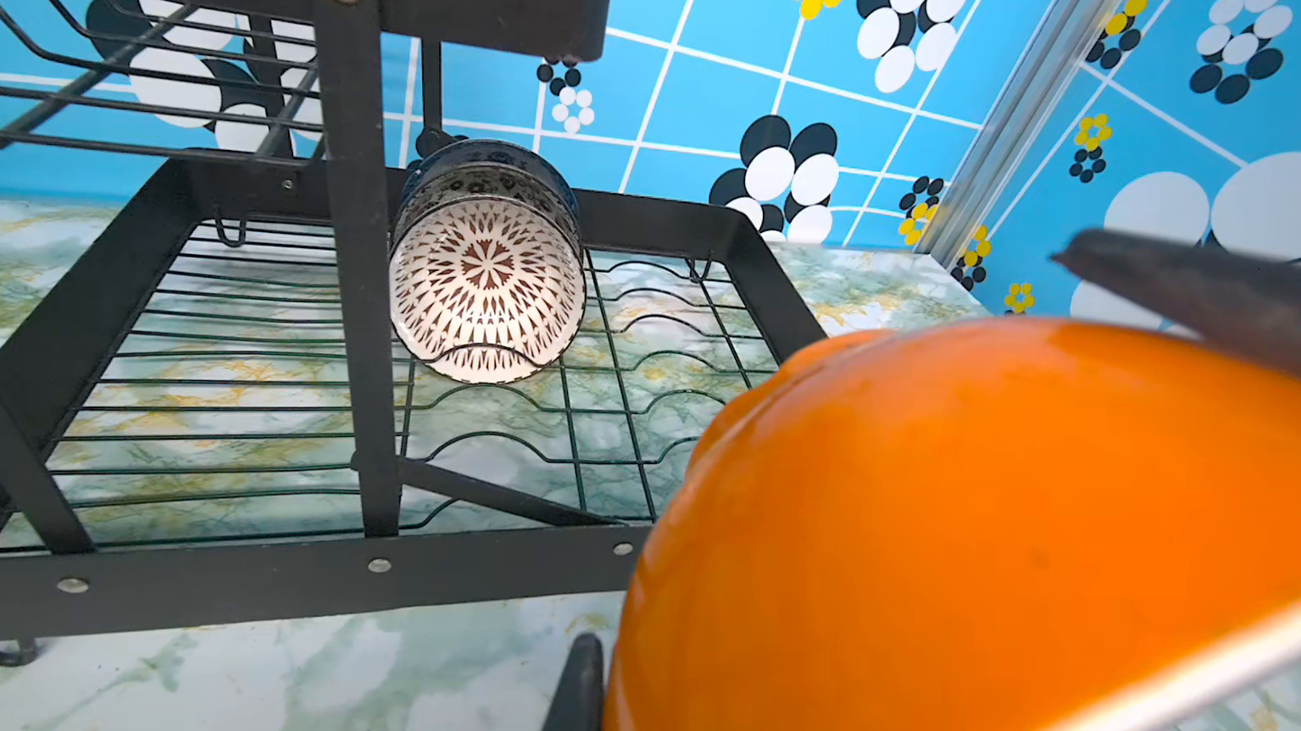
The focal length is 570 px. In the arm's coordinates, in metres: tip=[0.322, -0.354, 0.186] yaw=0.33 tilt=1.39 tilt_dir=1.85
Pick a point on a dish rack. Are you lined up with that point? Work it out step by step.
Dish rack: at (202, 456)
Where the gripper would land if lowered straight down: (616, 666)
Gap right in the picture ~ -0.181 m
Gap up in the picture ~ 0.159 m
Picture right, in the arm's axes = (cos(yaw), sin(yaw)) = (cos(0.33), sin(0.33)) = (0.946, 0.324)
Picture up, in the arm's axes = (-sin(yaw), cos(yaw)) = (-0.324, 0.946)
Move = gap right * picture right + gap up * picture up = -0.181 * (0.946, 0.324) + 0.159 * (-0.324, 0.946) = (-0.223, 0.092) m
Target = tip + move = (0.322, -0.354) + (-0.223, 0.092) = (0.099, -0.262) m
Distance to move = sqrt((-0.223)**2 + 0.092**2) = 0.241 m
Lined up (within 0.02 m)? 0.241 >= 0.02, so no
